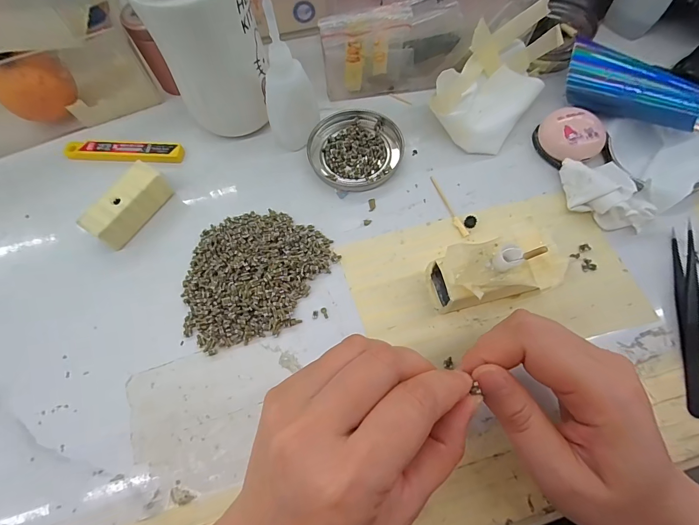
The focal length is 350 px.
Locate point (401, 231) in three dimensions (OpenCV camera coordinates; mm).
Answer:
(40, -24, 273)

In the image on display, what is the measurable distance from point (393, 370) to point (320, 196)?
181 millimetres

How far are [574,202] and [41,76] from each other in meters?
0.439

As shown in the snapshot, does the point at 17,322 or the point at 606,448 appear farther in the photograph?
the point at 17,322

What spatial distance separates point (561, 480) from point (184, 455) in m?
0.207

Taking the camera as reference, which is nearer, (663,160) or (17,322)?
(17,322)

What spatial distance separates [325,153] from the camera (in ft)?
0.986

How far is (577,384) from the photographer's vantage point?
0.489 feet

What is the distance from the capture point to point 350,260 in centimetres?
26.4

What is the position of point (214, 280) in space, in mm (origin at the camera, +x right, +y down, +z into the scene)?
(-98, 13, 254)

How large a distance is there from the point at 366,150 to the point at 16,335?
0.295 m

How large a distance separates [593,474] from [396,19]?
11.75 inches

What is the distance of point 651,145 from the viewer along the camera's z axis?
0.289m

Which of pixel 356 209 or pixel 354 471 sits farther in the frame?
pixel 356 209

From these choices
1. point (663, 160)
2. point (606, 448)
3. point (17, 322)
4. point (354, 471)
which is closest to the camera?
point (354, 471)

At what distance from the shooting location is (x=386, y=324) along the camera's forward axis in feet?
0.804

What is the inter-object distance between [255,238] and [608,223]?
0.873ft

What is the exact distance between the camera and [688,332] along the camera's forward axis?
0.230m

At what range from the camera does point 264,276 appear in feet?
0.821

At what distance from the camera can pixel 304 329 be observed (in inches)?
9.67

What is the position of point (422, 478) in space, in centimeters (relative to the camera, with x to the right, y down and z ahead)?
(3.0, 8.9, 14.6)

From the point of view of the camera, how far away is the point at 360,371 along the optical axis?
0.136m

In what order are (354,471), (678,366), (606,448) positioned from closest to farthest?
(354,471) < (606,448) < (678,366)
